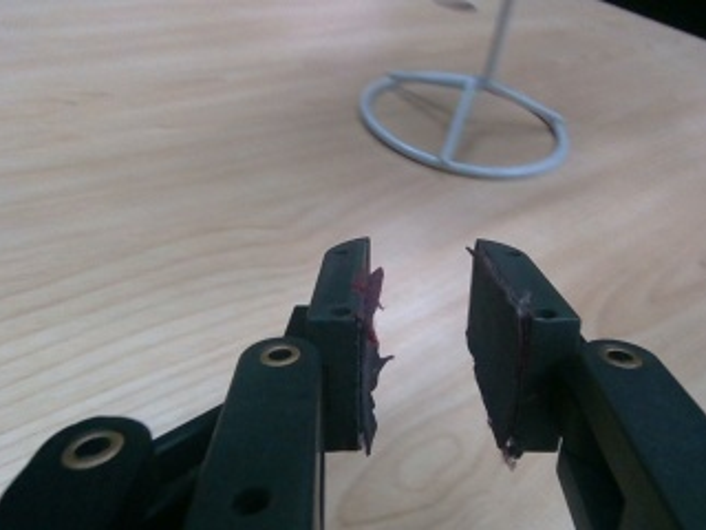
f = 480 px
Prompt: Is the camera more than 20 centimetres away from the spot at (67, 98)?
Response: yes

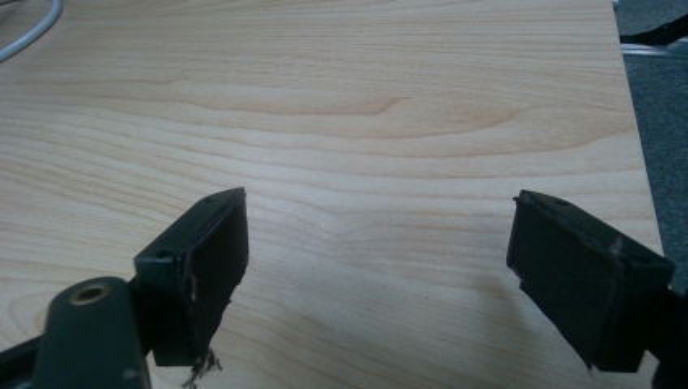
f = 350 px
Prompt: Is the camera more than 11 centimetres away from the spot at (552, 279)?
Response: no

